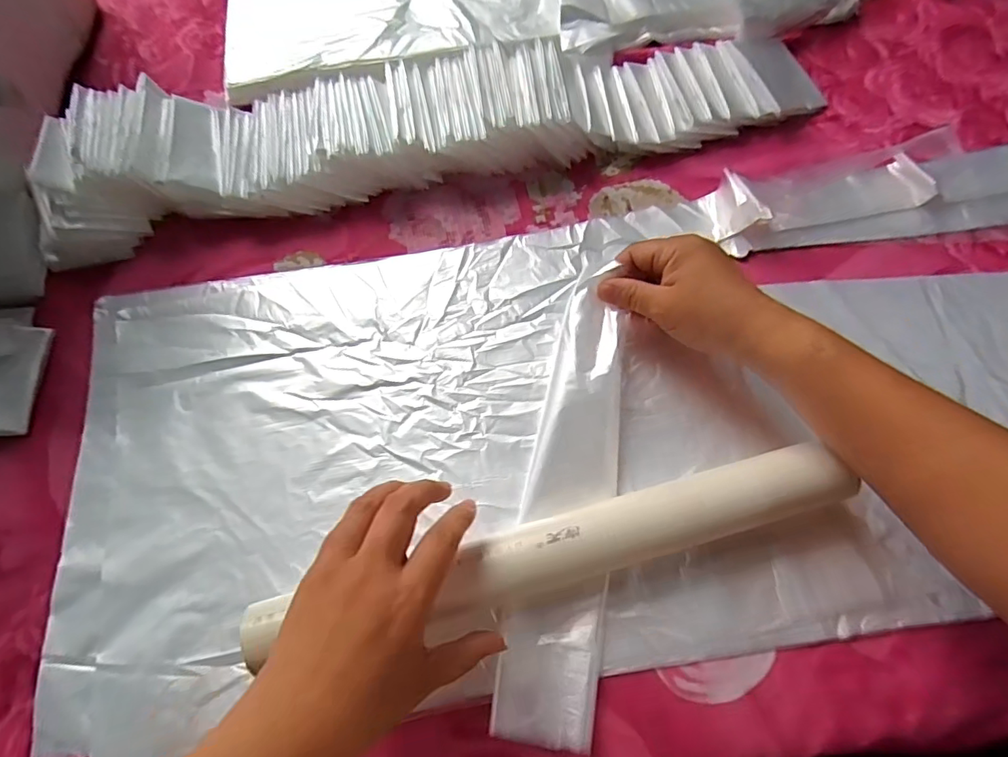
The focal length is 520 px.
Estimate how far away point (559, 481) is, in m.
0.317
